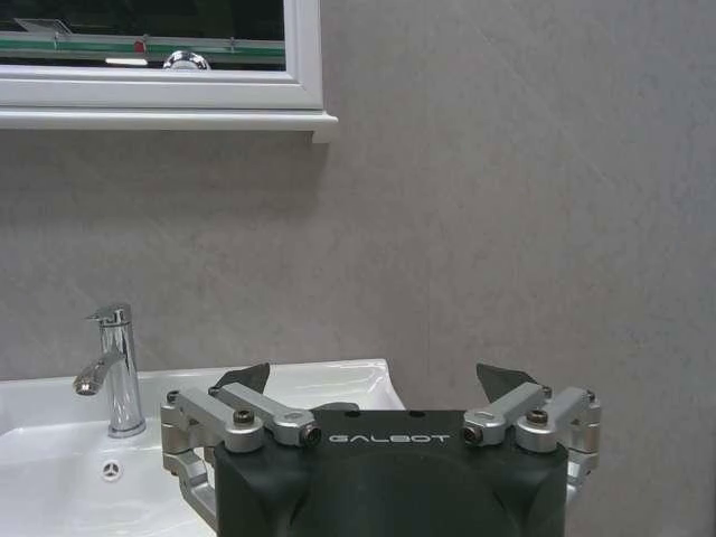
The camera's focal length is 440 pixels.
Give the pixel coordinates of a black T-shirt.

Can't see any black T-shirt.

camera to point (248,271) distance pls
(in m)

0.717 m.

